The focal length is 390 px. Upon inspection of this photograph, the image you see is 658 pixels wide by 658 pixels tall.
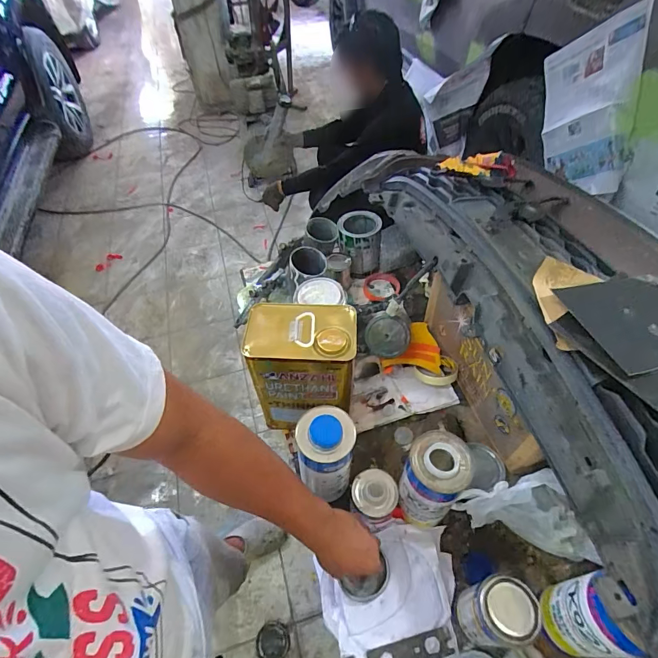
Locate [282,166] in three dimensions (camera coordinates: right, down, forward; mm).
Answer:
(-303, -1058, 2521)

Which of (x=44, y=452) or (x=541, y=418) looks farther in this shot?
(x=541, y=418)

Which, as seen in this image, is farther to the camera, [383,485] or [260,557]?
[260,557]

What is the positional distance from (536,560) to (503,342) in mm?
363

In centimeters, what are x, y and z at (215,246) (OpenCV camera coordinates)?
(-66.3, -48.0, 226.2)

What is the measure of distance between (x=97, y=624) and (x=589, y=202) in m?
0.97

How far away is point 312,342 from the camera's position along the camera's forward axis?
0.57 metres

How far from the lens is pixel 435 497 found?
1.664ft

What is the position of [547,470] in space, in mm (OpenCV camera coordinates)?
(359, 233, 638)

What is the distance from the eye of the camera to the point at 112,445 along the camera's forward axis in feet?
0.98

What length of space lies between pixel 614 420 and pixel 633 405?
27mm

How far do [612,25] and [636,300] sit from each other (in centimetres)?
140.0

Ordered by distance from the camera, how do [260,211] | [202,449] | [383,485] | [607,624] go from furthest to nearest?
[260,211] → [383,485] → [607,624] → [202,449]

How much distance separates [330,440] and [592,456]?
0.31 meters

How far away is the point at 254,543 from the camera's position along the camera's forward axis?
3.990 feet

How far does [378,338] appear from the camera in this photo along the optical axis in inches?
29.60

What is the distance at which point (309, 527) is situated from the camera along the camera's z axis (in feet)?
1.54

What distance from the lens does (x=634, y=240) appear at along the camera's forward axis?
727mm

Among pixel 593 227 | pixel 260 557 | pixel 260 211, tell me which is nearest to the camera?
pixel 593 227

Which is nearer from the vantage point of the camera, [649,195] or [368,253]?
[368,253]

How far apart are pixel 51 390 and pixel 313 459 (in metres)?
0.34

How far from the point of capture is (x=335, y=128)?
199.6 centimetres

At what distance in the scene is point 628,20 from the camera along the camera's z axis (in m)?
1.30
